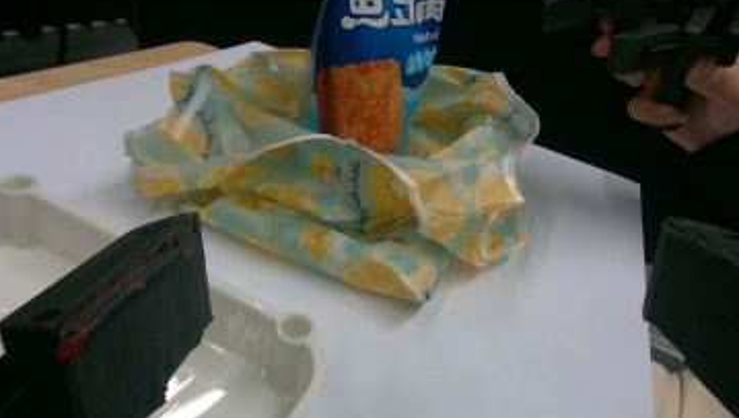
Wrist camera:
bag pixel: (361,206)
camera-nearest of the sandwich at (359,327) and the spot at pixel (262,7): Sandwich not found
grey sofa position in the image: Not in this picture
